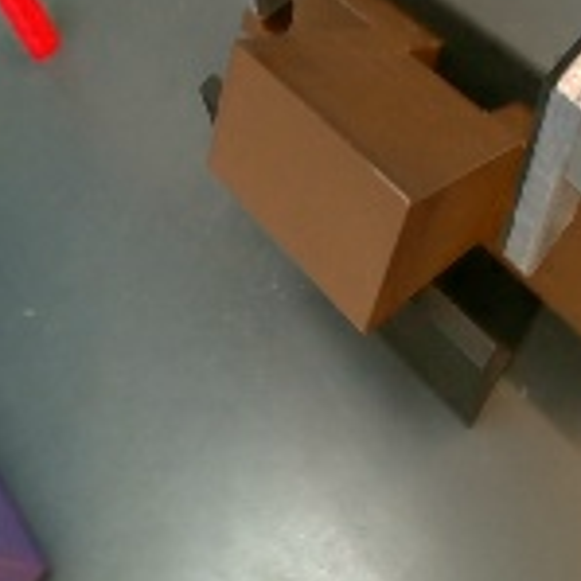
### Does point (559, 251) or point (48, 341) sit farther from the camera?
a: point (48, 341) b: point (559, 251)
a: point (48, 341)

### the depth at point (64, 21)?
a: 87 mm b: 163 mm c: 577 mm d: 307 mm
d: 307 mm

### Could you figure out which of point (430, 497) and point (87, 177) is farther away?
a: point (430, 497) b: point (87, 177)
b: point (87, 177)

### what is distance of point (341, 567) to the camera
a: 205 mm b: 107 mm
a: 205 mm

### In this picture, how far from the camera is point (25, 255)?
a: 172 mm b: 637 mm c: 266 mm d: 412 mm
c: 266 mm

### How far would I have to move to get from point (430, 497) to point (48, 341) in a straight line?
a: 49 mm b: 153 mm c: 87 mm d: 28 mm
b: 153 mm

